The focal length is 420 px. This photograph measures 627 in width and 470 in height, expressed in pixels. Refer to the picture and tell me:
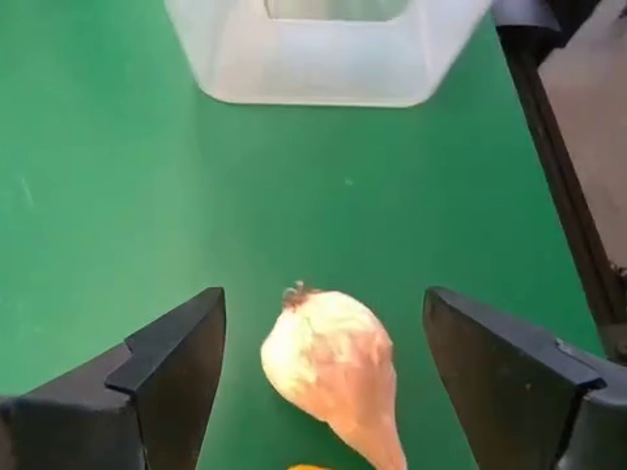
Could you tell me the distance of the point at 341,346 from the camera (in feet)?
0.406

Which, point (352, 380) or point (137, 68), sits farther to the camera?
point (137, 68)

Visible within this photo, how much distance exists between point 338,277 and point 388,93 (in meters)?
0.094

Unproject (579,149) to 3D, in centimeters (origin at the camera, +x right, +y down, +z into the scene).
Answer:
(74.2, -24.0, 123.1)

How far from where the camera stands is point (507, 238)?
189mm

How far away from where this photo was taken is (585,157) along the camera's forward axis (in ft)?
4.004

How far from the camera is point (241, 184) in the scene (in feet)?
0.624

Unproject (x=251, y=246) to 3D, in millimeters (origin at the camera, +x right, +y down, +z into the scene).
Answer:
(-26, 5, 177)

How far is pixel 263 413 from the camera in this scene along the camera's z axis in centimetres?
15.0

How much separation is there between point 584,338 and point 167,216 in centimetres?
17.6

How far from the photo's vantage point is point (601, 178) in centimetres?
119.1

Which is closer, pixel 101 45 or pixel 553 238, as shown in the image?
pixel 553 238

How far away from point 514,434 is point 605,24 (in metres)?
1.841

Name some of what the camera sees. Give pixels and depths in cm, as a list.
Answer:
- whitish garlic bulb (331, 370): 12.1 cm

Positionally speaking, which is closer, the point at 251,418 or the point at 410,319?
the point at 251,418

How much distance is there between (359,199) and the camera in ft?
0.629

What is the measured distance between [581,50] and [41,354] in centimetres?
171.2

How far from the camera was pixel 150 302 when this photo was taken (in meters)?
0.163
